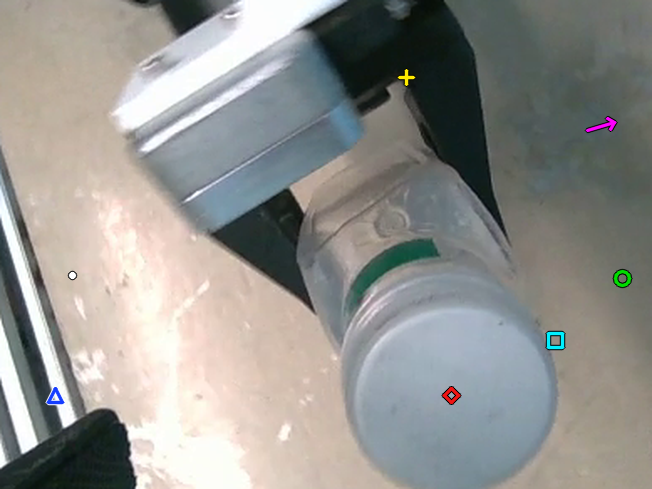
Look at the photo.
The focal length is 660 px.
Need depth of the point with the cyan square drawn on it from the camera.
305 mm

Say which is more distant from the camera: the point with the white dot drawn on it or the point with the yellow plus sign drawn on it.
The point with the white dot drawn on it

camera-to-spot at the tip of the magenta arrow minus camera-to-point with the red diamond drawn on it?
200 mm

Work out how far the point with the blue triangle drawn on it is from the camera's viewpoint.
348 mm

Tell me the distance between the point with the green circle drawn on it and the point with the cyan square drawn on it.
44 mm

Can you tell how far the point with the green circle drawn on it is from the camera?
304 mm

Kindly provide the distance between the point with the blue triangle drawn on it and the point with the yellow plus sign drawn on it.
261 mm

